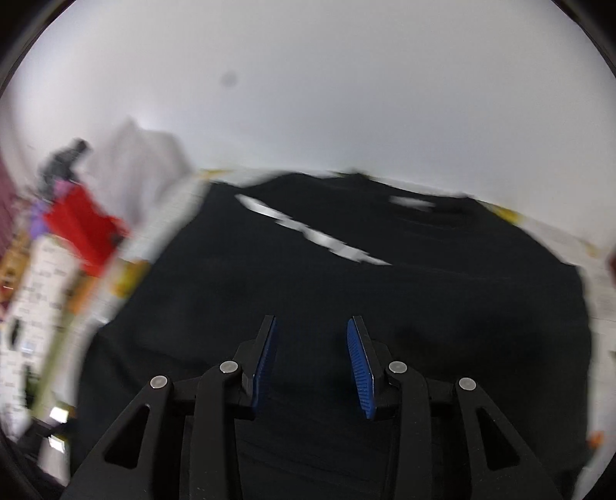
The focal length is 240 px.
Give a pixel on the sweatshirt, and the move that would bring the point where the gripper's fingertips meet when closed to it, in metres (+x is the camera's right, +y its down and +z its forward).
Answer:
(347,277), offset (0.030, -0.022, 0.080)

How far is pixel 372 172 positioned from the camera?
330 mm

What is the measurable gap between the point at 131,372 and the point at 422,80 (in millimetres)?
449

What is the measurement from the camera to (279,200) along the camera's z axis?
11.12 inches

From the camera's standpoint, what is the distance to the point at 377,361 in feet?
0.263

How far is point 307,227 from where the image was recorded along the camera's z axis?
25.1 cm

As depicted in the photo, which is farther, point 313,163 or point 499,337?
point 313,163

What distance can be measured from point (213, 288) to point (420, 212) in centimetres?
25.0

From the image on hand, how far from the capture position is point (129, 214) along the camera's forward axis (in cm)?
38.3

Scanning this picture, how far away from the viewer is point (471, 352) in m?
0.155

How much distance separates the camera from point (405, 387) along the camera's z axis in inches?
2.57

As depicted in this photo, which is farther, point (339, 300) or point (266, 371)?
point (339, 300)

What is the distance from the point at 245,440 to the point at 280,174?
310 mm

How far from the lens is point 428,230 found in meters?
0.248

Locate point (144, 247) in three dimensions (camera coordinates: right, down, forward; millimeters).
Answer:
(-239, -20, 279)

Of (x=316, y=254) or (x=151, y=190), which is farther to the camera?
(x=151, y=190)

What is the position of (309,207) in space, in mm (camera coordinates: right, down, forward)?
(-3, -62, 270)

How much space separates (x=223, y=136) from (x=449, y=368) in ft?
1.460
